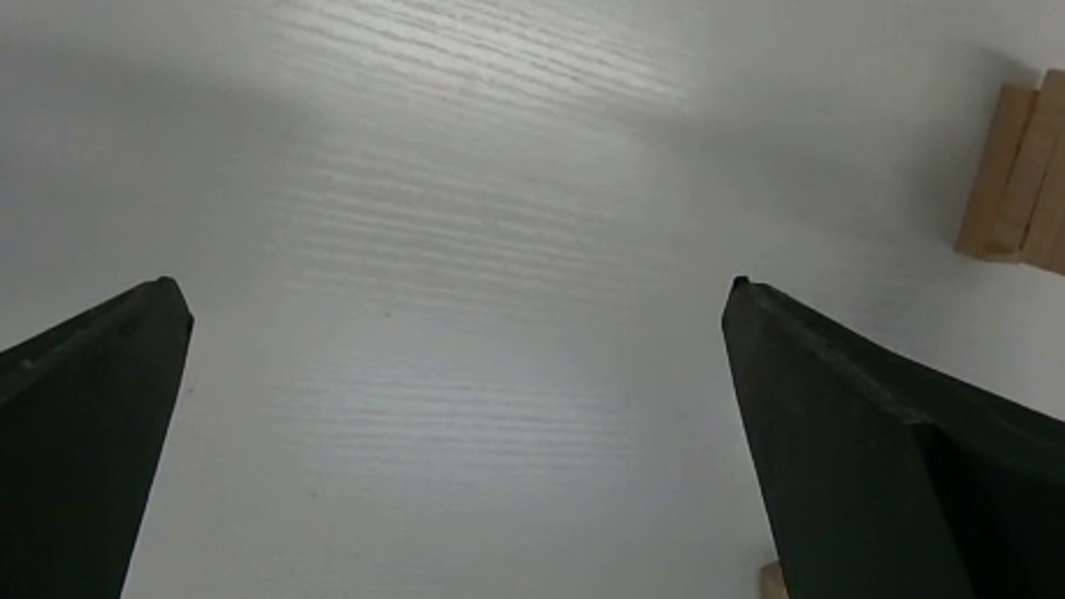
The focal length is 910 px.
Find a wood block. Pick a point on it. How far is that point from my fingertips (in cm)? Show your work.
Where the fingertips would meet: at (450, 302), depth ≈ 14.9 cm
Wood block: at (1017, 100), depth ≈ 37.5 cm
Forward = object depth − fingertip depth = 37.5 − 14.9 = 22.6 cm
Right of the fingertips ≈ 22.5 cm
Down from the fingertips ≈ -5.5 cm
Distance = √(forward² + right² + down²) = √(22.6² + 22.5² + (-5.5)²) = 32.4 cm
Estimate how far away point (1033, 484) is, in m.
0.067
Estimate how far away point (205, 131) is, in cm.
25.8
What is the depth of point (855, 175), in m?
0.358
